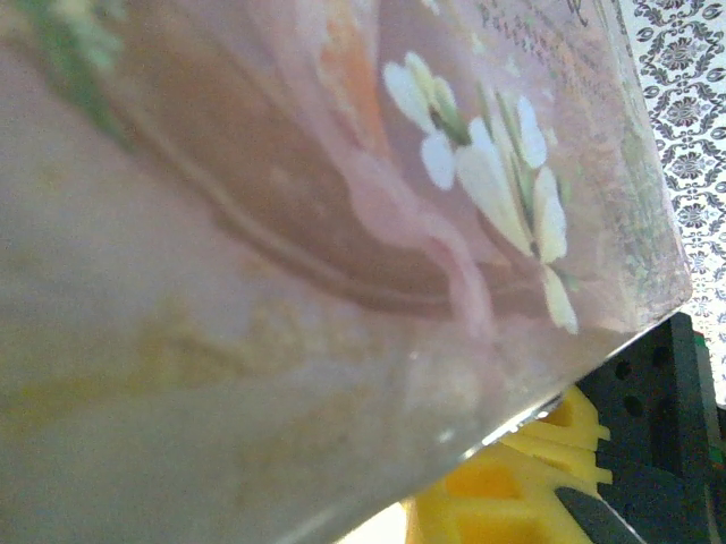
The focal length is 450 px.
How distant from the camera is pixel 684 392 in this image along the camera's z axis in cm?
12.9

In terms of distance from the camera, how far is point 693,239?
0.523 meters

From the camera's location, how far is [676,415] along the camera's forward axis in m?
0.125

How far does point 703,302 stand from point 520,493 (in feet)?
2.069

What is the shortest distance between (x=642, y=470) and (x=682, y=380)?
3.3 cm

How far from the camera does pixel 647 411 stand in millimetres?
135

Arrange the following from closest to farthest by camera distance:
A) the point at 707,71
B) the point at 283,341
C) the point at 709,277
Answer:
the point at 283,341 < the point at 707,71 < the point at 709,277

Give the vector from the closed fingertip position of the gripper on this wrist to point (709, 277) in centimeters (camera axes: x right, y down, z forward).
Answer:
(42.4, -3.3, 43.5)

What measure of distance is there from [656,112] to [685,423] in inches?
19.45

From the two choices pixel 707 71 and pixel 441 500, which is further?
pixel 707 71

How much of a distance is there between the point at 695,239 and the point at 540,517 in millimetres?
603

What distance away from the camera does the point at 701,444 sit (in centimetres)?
12.3

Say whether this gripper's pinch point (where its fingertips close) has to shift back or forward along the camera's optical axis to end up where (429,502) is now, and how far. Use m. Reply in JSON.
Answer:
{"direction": "back", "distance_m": 0.034}

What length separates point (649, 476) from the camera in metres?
0.113

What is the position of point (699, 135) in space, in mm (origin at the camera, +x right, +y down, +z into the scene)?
(373, -152, 478)

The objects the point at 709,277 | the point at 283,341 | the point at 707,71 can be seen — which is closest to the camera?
the point at 283,341

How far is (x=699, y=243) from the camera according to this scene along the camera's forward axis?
52.0cm

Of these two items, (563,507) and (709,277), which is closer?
(563,507)

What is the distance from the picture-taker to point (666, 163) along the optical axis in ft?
1.662

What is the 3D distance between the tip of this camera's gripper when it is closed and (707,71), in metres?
0.565

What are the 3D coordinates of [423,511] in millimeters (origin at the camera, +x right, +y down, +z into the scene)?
(9, 31, 58)

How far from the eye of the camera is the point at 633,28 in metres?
0.473

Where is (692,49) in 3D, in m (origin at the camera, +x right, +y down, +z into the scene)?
(0.346, -0.233, 0.454)

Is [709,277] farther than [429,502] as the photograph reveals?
Yes
